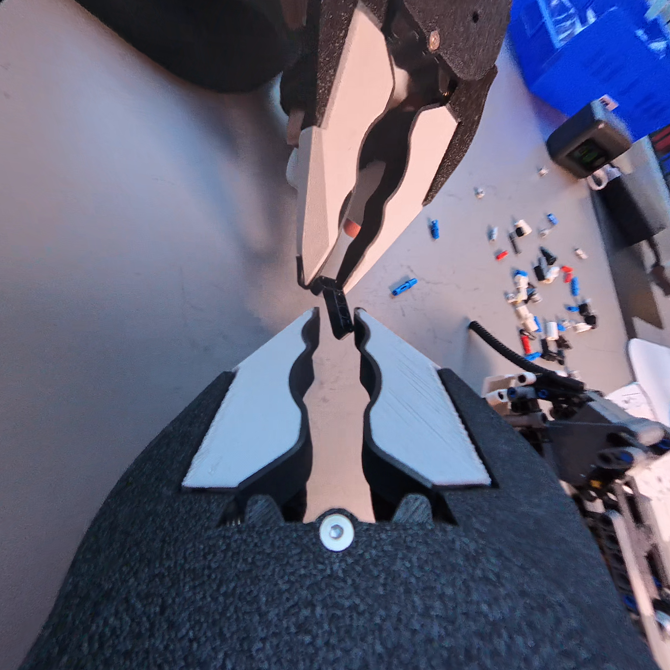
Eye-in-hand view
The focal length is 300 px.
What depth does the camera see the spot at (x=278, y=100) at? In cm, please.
Roughly 22.5 cm.
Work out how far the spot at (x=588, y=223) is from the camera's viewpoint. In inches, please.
Roughly 15.6 in.
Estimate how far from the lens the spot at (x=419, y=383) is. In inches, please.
Roughly 3.5 in.
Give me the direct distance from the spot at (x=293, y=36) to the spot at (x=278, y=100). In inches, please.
Roughly 2.2 in.
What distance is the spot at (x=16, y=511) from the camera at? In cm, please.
Roughly 10.7 cm.
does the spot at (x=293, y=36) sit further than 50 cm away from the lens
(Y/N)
N.
